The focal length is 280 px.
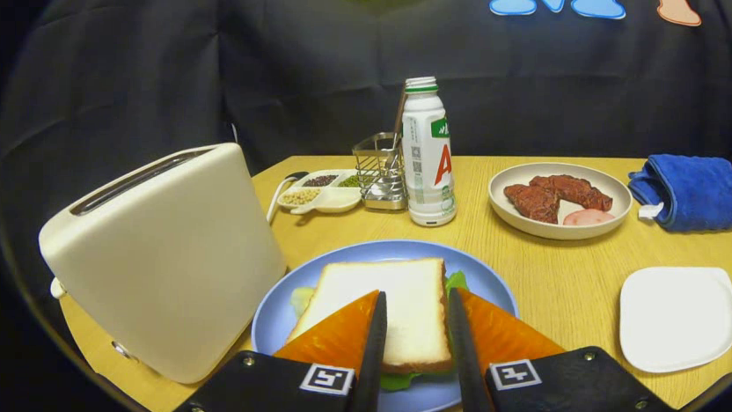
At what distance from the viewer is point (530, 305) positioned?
0.662 ft

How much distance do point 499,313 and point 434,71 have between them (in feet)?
1.942

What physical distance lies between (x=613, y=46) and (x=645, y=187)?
16.65 inches

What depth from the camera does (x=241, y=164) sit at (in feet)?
0.735

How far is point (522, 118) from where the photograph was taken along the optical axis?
1.717ft

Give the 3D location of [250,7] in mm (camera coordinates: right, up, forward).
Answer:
(-388, 636, 576)

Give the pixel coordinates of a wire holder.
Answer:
(378, 173)

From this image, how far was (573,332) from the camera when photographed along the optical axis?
0.158 m

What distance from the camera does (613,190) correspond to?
0.280 meters

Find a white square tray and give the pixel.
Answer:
[677,317]

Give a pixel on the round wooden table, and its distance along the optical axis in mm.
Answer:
(550, 275), 226 mm

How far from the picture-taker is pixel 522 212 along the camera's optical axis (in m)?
0.318

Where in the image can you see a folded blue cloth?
(693, 191)

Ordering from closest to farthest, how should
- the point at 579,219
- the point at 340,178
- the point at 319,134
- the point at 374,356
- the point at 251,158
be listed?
the point at 374,356 → the point at 579,219 → the point at 340,178 → the point at 319,134 → the point at 251,158

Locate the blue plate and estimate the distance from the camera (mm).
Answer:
(375,253), 285 mm

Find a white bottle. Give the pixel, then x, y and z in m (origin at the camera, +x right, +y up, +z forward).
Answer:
(427,156), at (0.068, 0.063, 0.306)

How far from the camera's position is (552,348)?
0.244 ft

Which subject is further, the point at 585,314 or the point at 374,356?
the point at 585,314

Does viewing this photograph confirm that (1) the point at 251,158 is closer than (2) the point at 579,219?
No

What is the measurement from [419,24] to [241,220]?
1.920 ft

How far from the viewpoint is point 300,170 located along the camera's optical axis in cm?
65.1

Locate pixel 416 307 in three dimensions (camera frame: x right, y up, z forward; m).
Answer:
(0.028, -0.072, 0.161)

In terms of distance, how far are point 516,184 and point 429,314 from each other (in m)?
0.308
